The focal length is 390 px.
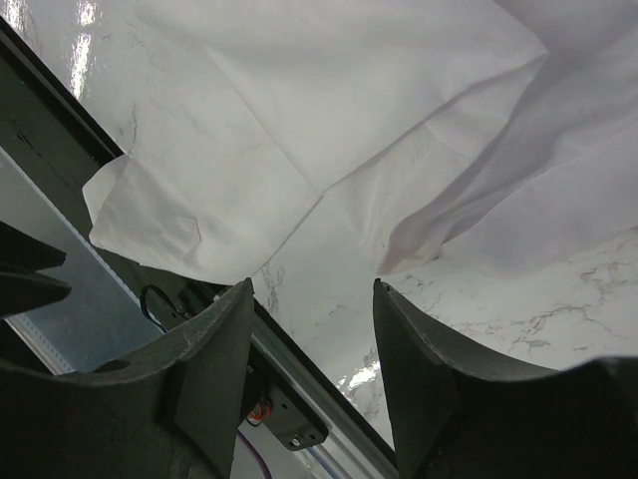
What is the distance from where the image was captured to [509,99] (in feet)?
0.552

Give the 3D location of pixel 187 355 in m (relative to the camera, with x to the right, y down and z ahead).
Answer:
(-0.028, 0.025, 0.083)

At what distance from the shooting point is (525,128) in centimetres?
18.4

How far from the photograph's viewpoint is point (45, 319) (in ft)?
2.042

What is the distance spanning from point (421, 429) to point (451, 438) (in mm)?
20

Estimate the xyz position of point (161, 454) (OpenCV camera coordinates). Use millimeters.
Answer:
(-26, 36, 65)

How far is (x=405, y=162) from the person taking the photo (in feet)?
0.672

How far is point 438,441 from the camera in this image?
7.3 cm

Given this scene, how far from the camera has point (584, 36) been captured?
0.521 feet

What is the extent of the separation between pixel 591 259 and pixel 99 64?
367mm

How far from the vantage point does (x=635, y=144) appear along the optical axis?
0.166 meters

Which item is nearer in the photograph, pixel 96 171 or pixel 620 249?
pixel 620 249

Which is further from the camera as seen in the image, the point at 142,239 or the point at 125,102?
the point at 142,239

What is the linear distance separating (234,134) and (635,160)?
22.6 centimetres

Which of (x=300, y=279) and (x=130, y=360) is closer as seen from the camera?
(x=130, y=360)

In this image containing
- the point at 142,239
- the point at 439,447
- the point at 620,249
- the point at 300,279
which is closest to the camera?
the point at 439,447

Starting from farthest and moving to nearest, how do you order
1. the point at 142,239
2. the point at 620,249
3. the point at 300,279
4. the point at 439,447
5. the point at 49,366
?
the point at 49,366 → the point at 142,239 → the point at 300,279 → the point at 620,249 → the point at 439,447

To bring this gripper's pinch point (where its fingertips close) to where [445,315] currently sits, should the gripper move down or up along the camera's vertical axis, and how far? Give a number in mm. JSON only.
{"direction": "down", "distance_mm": 28}

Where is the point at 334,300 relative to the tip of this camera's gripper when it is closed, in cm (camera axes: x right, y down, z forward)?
(1.5, 2.5, 14.7)

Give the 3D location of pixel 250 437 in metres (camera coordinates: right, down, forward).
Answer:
(-0.079, 0.232, 0.457)

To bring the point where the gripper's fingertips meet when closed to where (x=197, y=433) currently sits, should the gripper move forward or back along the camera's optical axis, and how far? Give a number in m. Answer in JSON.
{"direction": "back", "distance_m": 0.067}

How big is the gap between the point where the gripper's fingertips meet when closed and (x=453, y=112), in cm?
10.9

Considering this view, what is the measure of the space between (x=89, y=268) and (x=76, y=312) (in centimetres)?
12.3

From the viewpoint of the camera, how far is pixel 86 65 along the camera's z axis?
317 millimetres

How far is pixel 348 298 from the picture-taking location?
0.948 ft

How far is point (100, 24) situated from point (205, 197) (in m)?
0.149

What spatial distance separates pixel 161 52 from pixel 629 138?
280 millimetres
